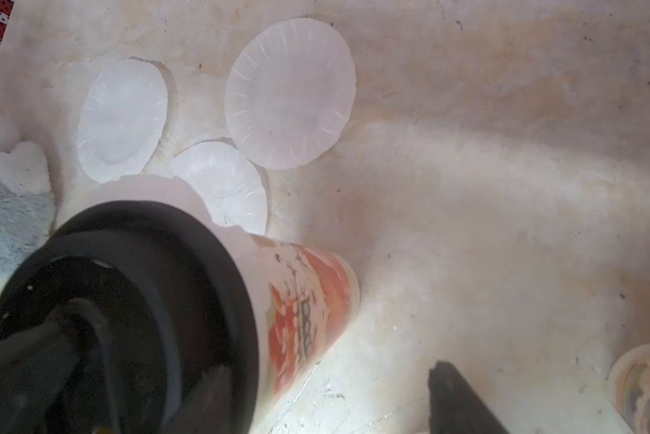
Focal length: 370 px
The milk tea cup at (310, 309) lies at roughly 159 mm from the camera.
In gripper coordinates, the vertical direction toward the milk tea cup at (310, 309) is down.
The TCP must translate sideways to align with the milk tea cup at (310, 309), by 8 mm to the left.
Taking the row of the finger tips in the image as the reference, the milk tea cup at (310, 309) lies above it.
